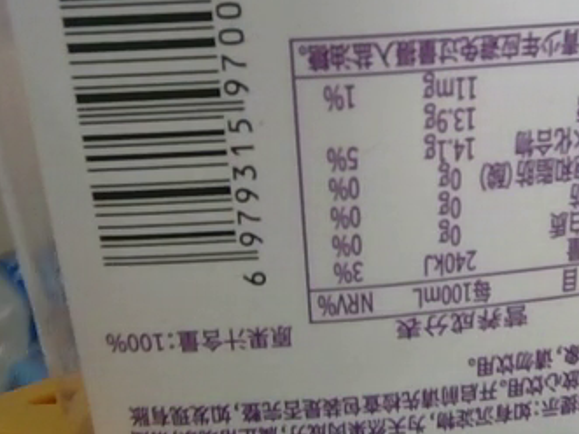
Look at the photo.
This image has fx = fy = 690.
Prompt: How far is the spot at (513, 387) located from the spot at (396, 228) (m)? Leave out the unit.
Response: 0.020

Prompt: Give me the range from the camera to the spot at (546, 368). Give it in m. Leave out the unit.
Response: 0.064

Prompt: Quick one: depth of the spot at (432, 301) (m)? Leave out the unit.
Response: 0.061

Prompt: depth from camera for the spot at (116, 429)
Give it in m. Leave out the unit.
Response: 0.068

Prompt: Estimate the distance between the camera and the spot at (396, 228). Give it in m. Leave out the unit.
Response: 0.058

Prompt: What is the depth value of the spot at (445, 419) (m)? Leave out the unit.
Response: 0.066

